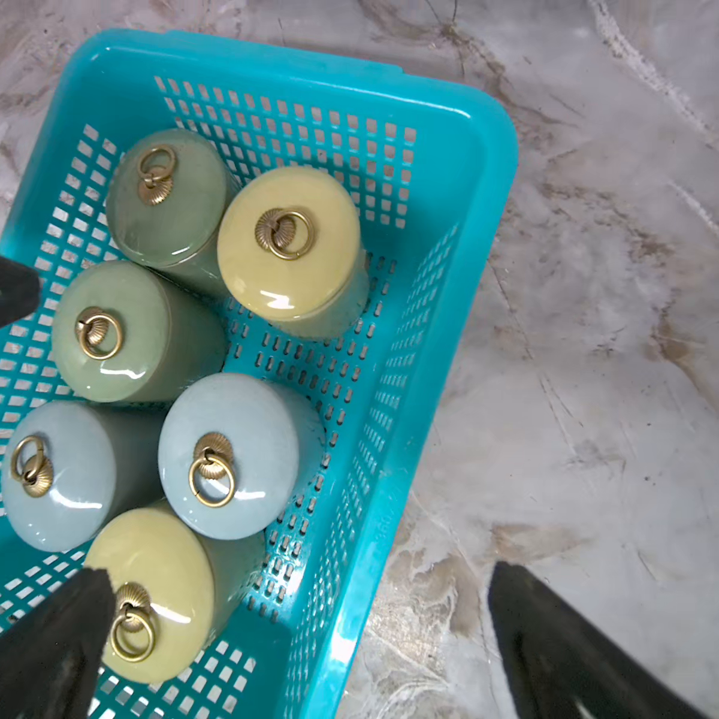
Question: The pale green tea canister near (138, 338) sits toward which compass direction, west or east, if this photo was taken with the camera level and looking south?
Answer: east

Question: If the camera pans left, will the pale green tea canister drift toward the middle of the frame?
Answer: yes

